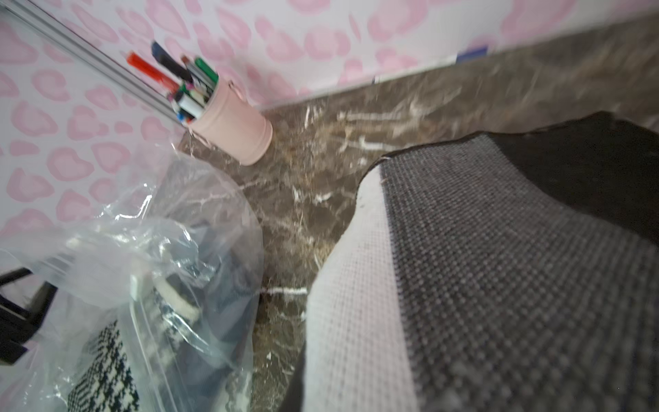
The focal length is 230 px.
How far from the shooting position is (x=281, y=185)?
367mm

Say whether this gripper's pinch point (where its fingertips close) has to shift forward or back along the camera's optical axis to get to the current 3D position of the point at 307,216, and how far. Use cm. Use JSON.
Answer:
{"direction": "forward", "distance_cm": 22.2}

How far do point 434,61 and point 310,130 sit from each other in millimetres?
192

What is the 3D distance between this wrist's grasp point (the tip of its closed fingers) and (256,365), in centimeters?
23.9

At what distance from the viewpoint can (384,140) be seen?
0.959ft

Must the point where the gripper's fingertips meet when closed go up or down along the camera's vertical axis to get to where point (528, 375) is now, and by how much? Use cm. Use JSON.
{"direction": "up", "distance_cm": 2.5}

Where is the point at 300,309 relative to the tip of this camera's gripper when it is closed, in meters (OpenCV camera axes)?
(-0.031, 0.063, 0.178)

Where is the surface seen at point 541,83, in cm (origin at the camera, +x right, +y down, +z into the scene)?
(20.5, -10.9, 22.0)

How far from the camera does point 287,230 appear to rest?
327mm

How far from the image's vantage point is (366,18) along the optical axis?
0.972ft

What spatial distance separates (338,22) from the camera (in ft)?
1.03

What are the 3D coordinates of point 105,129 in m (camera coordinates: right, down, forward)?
(-0.546, -0.176, 0.568)

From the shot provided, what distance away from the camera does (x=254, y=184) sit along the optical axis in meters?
0.41

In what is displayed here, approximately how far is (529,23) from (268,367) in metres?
0.46

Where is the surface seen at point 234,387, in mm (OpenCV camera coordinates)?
(-112, 204, 278)

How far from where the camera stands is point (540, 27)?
245 mm

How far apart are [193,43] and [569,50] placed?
536 millimetres

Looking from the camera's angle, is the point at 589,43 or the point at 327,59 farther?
the point at 327,59

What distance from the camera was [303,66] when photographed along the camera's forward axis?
0.40m

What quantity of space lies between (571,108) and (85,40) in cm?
84.4

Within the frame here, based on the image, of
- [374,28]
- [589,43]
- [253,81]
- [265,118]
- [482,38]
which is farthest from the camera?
[253,81]

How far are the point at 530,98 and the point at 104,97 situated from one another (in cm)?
82.3

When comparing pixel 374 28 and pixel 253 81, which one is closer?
pixel 374 28

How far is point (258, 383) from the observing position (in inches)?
10.60

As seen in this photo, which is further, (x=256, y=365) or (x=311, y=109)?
(x=311, y=109)

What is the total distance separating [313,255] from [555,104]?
278mm

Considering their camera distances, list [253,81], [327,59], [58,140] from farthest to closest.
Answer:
[58,140] → [253,81] → [327,59]
